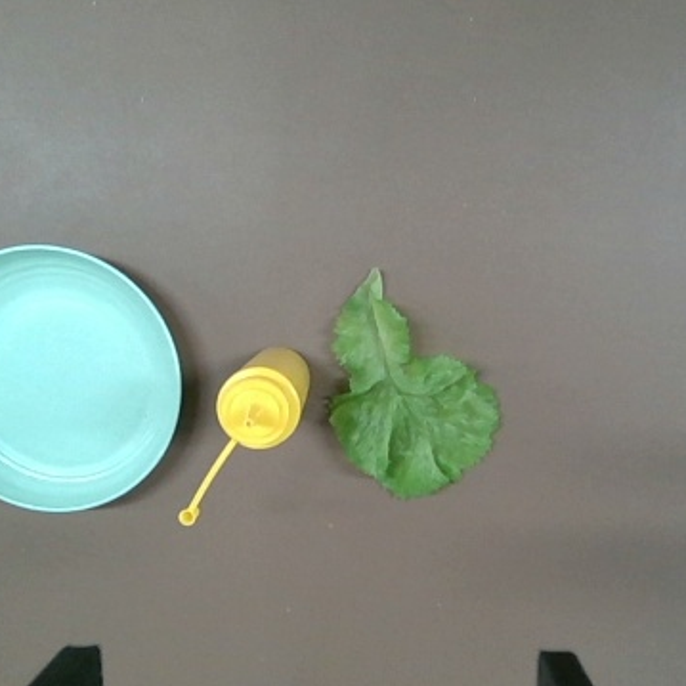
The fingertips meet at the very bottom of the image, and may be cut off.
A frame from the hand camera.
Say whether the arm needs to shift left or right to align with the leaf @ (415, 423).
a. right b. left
a. right

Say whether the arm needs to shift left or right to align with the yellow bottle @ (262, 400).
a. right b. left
b. left

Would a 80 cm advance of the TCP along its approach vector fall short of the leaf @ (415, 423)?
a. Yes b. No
b. No

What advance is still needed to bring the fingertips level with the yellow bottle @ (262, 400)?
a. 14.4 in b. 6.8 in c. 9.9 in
c. 9.9 in

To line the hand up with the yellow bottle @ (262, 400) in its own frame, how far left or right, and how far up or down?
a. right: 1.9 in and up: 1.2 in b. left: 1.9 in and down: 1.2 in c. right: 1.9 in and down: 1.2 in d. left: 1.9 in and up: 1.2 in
d. left: 1.9 in and up: 1.2 in

